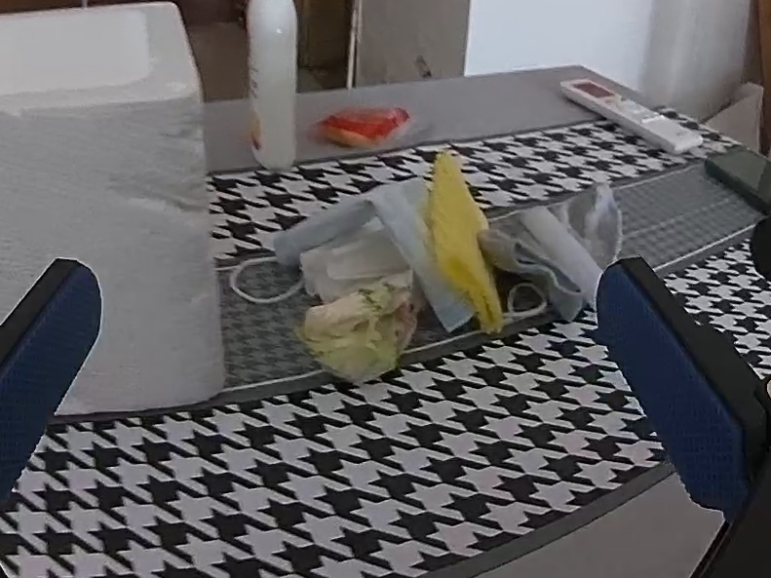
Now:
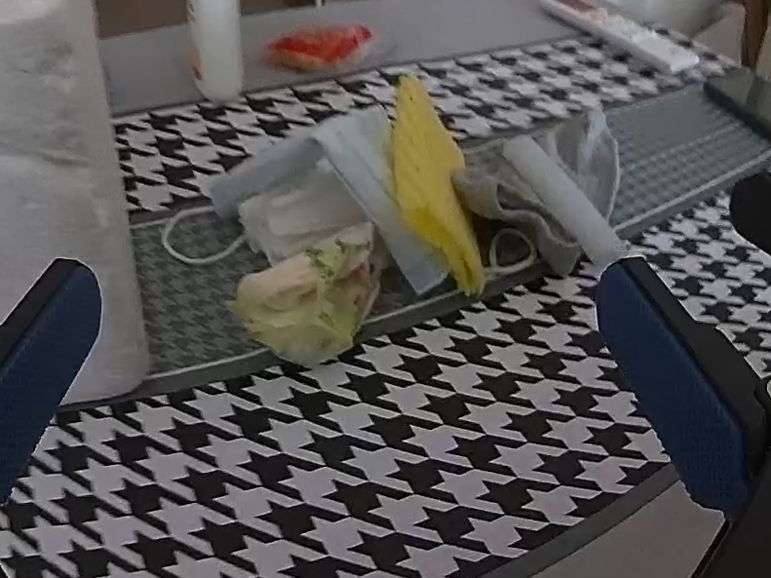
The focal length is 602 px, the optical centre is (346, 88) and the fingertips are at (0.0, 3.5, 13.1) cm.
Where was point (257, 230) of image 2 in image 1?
[316, 275]
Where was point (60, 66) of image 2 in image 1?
[195, 134]
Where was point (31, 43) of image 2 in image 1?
[178, 116]
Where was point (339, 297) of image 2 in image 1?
[384, 329]
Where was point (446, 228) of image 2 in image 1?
[474, 276]
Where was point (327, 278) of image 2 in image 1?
[377, 312]
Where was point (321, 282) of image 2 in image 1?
[372, 314]
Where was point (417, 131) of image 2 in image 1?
[451, 198]
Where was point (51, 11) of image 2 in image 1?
[192, 93]
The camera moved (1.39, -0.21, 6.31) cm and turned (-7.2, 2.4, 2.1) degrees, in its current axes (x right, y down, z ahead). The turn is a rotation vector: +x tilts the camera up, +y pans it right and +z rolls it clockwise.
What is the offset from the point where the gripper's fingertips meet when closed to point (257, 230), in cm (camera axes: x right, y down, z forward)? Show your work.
Match in image 1: (316, 275)
Lens distortion: small
With the camera's turn undone = (316, 275) rotated by (7.2, -2.4, -2.1) degrees = (297, 197)
Parallax in x = 297 - 257 = 40 px
Pixels from centre = 297 - 346 = -49 px
Depth = (focal length · move right - pixels from centre · move ahead) / parallax = (602 · 1.39 - (-49) · 6.31) / 40 = (836.78 - (-309.19)) / 40 = 1145.97 / 40 = 28.6 cm
Right of the camera ≈ -4.4 cm
Down from the camera ≈ 7.0 cm
From the fingertips = (right, down, depth) - fingertips = (-4.4, 7.0, 28.6) - (0.0, 3.5, 13.1) = (-4.4, 3.5, 15.5) cm
Between the fingers? no
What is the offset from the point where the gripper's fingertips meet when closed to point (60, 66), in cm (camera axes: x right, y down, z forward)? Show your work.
Match in image 1: (195, 134)
Lens distortion: too large to triangulate
Estimated depth ≈ 15.1 cm
Right of the camera ≈ -7.8 cm
Down from the camera ≈ -0.6 cm
From the fingertips = (right, down, depth) - fingertips = (-7.8, -0.6, 15.1) - (0.0, 3.5, 13.1) = (-7.8, -4.1, 2.0) cm
Between the fingers? no
